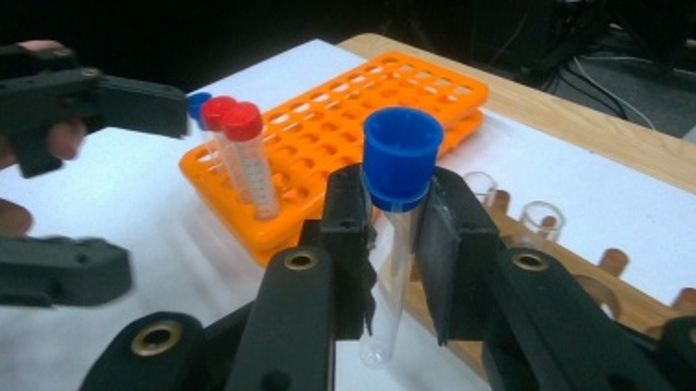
If you push the red cap seen at 242,120 toward the centre of the photo, on which side of it are you, left or right?
Left.

Measuring x from the photo's centre, increasing to the right, is the red cap seen at 242,120's horizontal error positive or negative?
Negative.

Stretching a string straight from the camera to each, which of the blue-capped tube seen at 403,131 or the red cap seen at 242,120 needs less string?
The blue-capped tube.

